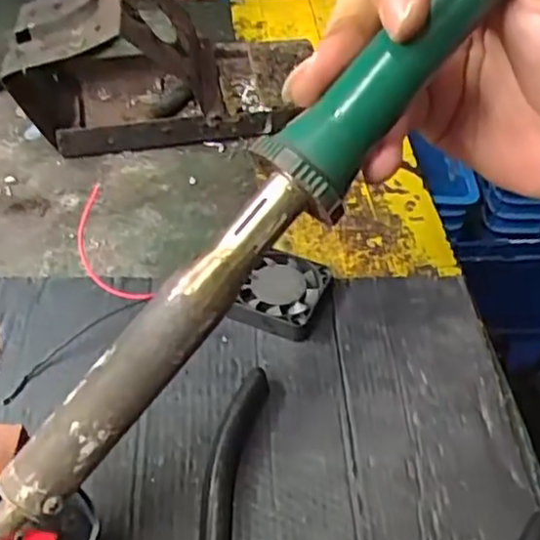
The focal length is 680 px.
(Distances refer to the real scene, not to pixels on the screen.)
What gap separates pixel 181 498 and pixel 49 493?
68mm

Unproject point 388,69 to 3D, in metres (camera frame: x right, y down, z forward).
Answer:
(0.034, -0.058, 0.196)

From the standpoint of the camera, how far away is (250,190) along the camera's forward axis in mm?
371

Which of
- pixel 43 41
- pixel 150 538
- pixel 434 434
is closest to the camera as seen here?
pixel 150 538

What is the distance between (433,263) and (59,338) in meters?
0.178

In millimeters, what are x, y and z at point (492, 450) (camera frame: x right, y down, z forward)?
(87, 70, 263)

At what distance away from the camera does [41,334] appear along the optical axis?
0.294 meters

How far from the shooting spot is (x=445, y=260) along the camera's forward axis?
0.332 meters

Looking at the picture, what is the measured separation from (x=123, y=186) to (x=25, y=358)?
12.0 cm

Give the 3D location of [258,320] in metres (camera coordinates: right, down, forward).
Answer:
(-0.005, 0.022, 0.297)

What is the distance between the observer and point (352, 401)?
0.277 m

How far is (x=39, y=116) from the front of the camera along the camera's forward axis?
362 mm

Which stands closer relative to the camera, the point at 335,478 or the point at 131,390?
the point at 131,390

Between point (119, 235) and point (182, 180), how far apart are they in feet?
0.169

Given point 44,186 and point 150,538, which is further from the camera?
point 44,186

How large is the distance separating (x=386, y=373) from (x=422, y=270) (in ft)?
0.223

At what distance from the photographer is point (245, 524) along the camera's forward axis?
0.244 m

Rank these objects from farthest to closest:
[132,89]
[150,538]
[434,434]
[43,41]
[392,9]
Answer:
[132,89] > [43,41] > [434,434] > [150,538] > [392,9]

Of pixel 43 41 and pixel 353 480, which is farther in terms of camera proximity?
pixel 43 41

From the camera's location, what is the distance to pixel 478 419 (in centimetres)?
27.0

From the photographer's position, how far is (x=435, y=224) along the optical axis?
35.0 centimetres

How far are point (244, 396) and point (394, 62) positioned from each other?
138 mm

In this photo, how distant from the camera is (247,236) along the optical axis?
0.199 meters
